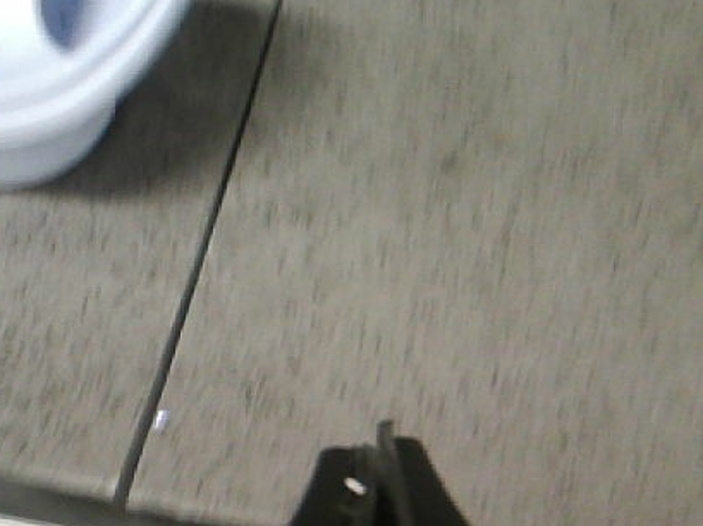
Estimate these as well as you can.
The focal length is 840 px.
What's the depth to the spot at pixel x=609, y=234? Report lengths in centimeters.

~31.6 centimeters.

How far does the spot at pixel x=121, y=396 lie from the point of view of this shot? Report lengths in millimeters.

~286 millimeters.

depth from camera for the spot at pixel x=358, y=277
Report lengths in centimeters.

~30.7 centimeters.

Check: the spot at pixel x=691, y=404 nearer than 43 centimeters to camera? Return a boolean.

True

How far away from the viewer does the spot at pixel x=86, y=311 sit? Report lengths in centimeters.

~30.1 centimeters.

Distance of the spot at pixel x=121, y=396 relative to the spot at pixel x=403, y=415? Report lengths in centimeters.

~9.5 centimeters.

